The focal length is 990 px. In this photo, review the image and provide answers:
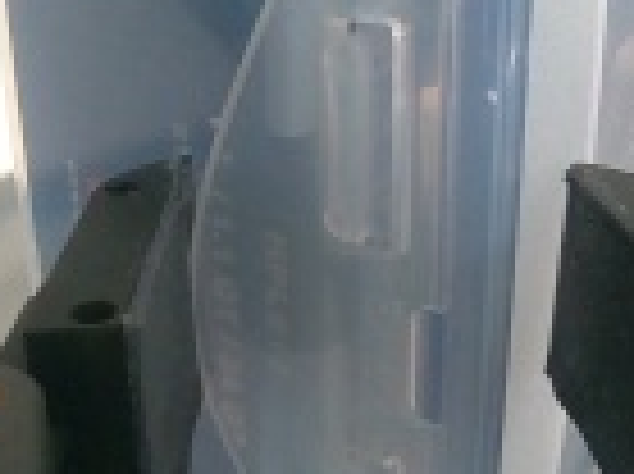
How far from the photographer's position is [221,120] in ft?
0.416

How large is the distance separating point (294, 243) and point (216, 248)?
0.015 metres

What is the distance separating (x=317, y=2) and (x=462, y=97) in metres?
0.020

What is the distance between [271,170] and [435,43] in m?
0.029

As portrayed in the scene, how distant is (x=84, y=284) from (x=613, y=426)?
0.053 meters

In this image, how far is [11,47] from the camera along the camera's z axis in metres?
0.153

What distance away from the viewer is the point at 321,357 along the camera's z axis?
0.420 feet

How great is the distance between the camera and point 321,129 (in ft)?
0.373

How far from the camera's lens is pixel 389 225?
0.368 feet

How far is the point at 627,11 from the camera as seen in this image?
0.545ft

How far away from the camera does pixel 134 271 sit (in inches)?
3.56

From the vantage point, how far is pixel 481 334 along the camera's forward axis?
0.111 metres

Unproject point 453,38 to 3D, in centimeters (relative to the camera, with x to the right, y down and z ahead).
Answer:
(1.4, -2.0, 10.0)

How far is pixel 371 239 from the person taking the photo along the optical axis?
0.375 feet

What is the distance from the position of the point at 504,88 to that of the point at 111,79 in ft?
0.203

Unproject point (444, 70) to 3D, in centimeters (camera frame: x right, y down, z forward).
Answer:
(1.3, -1.7, 10.1)

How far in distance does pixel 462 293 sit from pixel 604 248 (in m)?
0.017

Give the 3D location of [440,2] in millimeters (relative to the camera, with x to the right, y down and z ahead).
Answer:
(12, -23, 100)
